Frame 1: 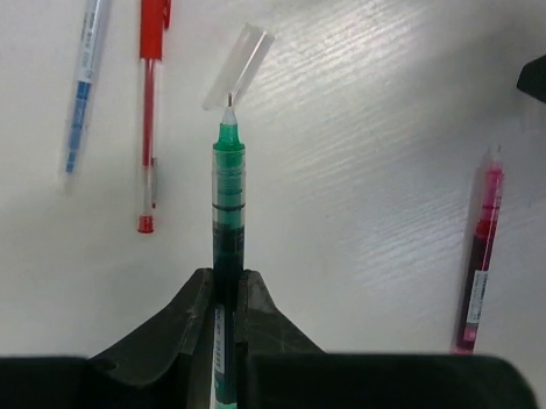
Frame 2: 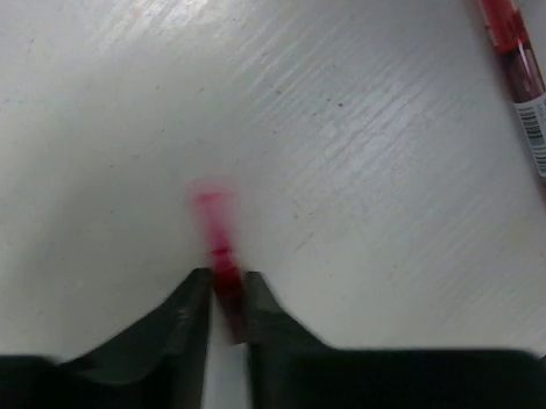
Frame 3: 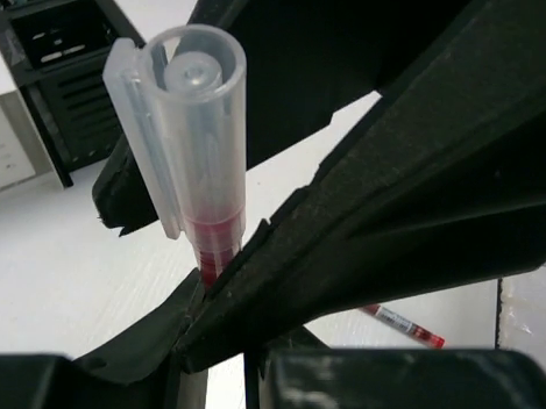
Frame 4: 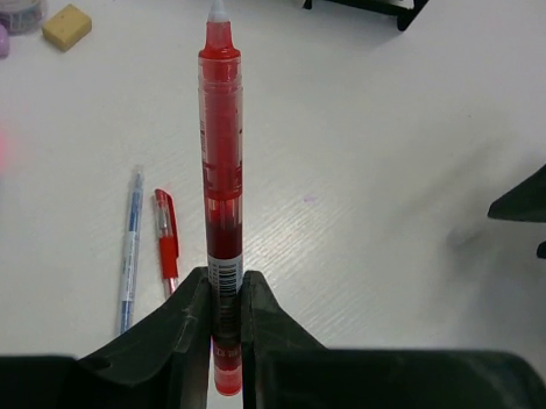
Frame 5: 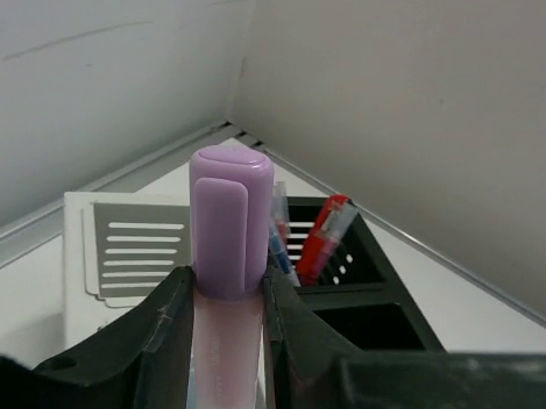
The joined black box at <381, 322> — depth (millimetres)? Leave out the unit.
300
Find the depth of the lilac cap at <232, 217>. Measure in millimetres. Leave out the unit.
132
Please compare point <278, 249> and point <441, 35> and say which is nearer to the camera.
point <278, 249>
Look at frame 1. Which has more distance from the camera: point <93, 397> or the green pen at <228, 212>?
green pen at <228, 212>
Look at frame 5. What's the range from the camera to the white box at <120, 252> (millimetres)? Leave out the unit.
310
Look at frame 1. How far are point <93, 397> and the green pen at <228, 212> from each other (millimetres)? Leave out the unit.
93
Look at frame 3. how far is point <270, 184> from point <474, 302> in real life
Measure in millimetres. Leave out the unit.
216
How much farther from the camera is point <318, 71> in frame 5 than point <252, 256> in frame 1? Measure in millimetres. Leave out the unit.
391
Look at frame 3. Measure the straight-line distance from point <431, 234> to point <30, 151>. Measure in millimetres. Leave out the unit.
393
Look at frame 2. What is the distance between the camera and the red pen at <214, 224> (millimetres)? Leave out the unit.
143
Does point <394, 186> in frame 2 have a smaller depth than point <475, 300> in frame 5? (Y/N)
Y
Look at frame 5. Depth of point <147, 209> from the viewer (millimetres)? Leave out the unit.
292
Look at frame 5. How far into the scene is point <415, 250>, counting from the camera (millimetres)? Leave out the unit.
567
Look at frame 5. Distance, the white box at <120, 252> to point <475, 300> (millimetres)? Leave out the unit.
411
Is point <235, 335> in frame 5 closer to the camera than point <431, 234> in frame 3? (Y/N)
N
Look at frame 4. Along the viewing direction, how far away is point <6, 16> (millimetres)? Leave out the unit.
330
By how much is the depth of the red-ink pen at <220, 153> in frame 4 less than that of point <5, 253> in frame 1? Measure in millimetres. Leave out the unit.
120
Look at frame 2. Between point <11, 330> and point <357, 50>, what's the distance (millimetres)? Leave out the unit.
138
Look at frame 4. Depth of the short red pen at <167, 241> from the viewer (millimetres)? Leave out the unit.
310
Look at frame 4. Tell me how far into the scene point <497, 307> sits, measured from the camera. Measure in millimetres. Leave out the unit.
378
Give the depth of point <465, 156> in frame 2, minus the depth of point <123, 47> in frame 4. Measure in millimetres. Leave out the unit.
-212
